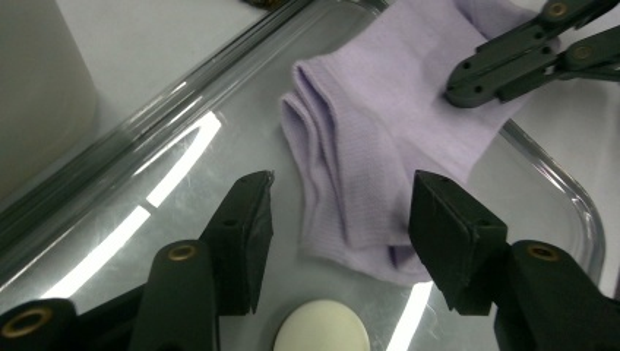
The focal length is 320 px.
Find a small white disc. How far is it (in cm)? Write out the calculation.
Pixel: (319, 329)
Endpoints: (281, 325), (363, 325)
Size in the image = 363 − 281 = 82 px
True size ≈ 3.0 cm
Depth = focal length × true size ÷ size in the image = 320 × 3.0 ÷ 82 = 11.7 cm
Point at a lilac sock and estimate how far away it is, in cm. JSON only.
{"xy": [379, 146], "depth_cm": 10.5}
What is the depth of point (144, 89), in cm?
11.9
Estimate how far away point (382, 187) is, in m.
0.103
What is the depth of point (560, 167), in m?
0.175
